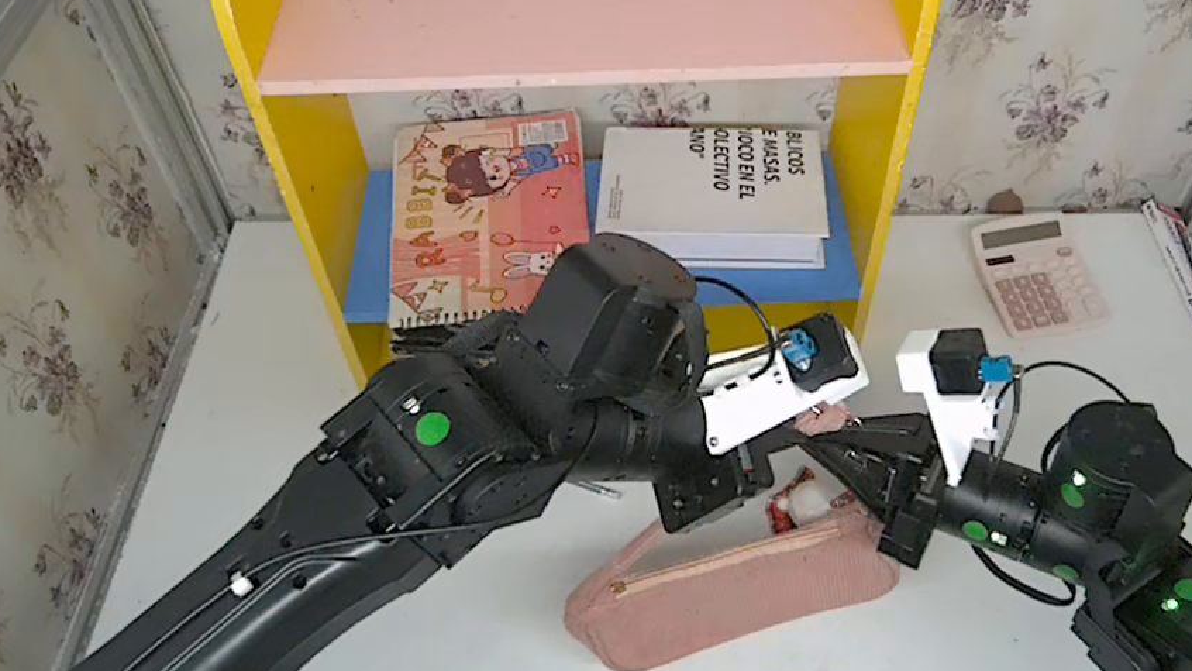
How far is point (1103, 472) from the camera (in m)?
0.548
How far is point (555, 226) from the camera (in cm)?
101.7
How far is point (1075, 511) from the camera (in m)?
0.576
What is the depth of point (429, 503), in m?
0.417
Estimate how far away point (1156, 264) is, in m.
1.187
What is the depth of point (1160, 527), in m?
0.552
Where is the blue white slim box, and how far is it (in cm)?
(1187, 254), 120.0 cm
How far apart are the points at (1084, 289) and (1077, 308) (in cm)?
2.9
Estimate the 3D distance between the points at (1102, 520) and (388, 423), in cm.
38.7
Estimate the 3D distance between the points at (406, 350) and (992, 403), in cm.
65.7
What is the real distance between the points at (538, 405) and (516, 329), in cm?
3.7
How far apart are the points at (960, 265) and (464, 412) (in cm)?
86.8
